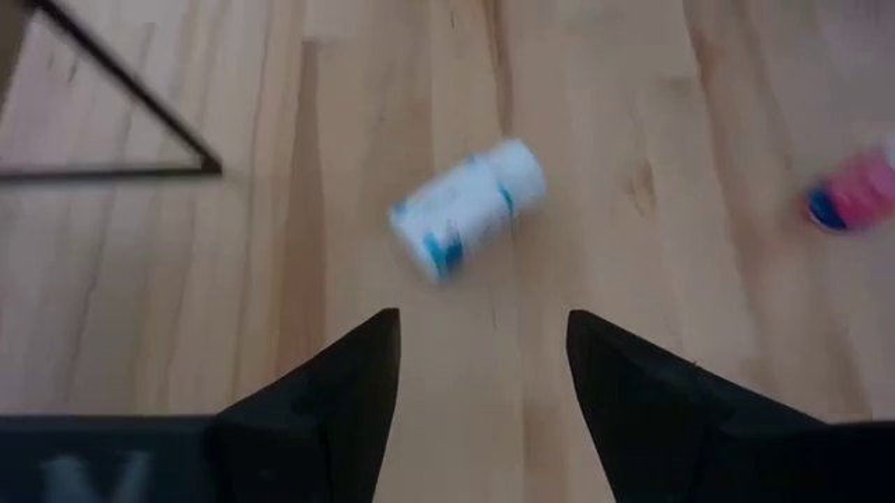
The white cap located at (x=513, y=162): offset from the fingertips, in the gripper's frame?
Right 0.023 m, up 0.020 m, forward 0.145 m.
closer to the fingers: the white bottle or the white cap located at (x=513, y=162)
The white bottle.
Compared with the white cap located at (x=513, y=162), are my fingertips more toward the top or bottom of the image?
Bottom.
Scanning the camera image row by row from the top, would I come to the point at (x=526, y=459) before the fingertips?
No.
